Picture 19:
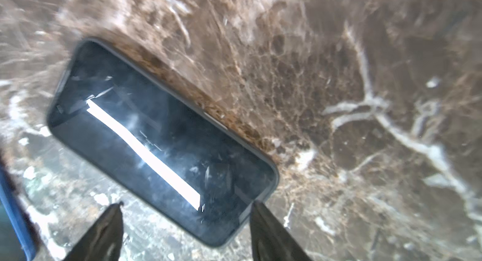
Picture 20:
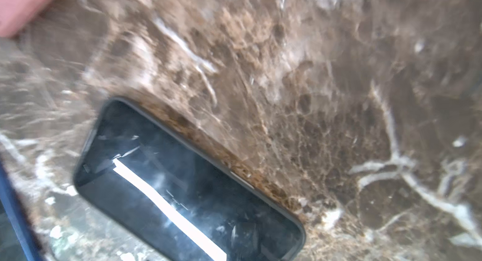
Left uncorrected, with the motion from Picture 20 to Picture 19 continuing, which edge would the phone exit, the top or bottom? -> Top.
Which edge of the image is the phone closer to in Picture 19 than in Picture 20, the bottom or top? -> Top.
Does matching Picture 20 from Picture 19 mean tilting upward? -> Yes.
